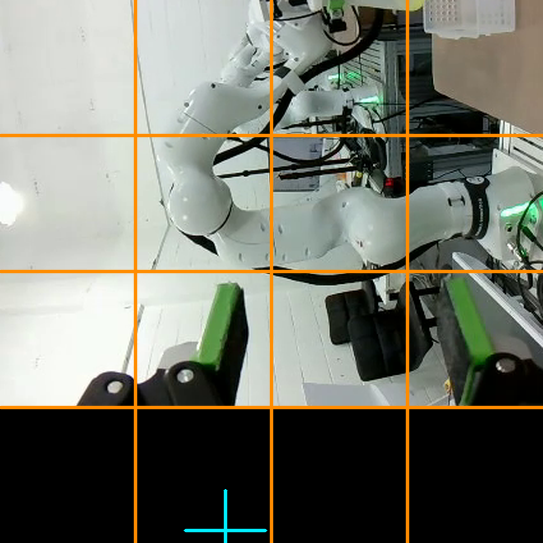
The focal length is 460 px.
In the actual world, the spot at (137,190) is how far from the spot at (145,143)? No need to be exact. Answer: Around 0.5 m
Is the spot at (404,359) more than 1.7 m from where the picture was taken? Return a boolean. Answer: True
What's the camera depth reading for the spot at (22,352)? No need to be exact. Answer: Around 3.3 m
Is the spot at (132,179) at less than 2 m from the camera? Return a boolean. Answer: False
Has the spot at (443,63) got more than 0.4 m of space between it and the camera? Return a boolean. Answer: True
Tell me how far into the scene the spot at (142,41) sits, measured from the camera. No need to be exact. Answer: Around 4.5 m
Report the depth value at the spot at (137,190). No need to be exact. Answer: Around 5.1 m
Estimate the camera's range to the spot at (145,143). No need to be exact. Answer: Around 4.9 m
